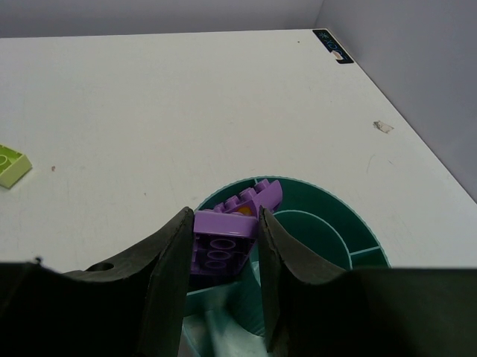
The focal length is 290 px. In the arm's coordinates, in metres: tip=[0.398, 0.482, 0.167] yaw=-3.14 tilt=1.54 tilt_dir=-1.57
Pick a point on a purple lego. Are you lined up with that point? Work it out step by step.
Purple lego: pixel (224, 228)
Where the gripper would land if it went straight down: (226, 215)
Error right in the picture ~ -0.002 m
Error up in the picture ~ -0.010 m
Picture right, in the arm's axes = (cos(yaw), sin(yaw)) = (cos(-3.14), sin(-3.14)) = (-1.000, -0.002)
Picture up, in the arm's axes = (-sin(yaw), cos(yaw)) = (0.002, -1.000)
Move = error right * picture right + error up * picture up = -0.002 * (-1.000, -0.002) + (-0.010) * (0.002, -1.000) = (0.002, 0.010) m
Target = tip + move = (0.398, 0.482) + (0.002, 0.010) = (0.400, 0.492) m
Distance to move = sqrt(0.002**2 + 0.010**2) = 0.010 m
Lined up (within 0.02 m)? 0.010 < 0.02, so yes
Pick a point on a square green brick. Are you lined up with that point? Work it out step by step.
Square green brick: pixel (16, 163)
Where the gripper would land if it went straight down: (226, 215)
Error right in the picture ~ -0.193 m
Error up in the picture ~ 0.106 m
Picture right, in the arm's axes = (cos(yaw), sin(yaw)) = (cos(-3.14), sin(-3.14)) = (-1.000, -0.002)
Picture up, in the arm's axes = (-sin(yaw), cos(yaw)) = (0.002, -1.000)
Move = error right * picture right + error up * picture up = -0.193 * (-1.000, -0.002) + 0.106 * (0.002, -1.000) = (0.193, -0.106) m
Target = tip + move = (0.398, 0.482) + (0.193, -0.106) = (0.591, 0.376) m
Distance to move = sqrt(0.193**2 + (-0.106)**2) = 0.220 m
Lined up (within 0.02 m)? 0.220 >= 0.02, so no
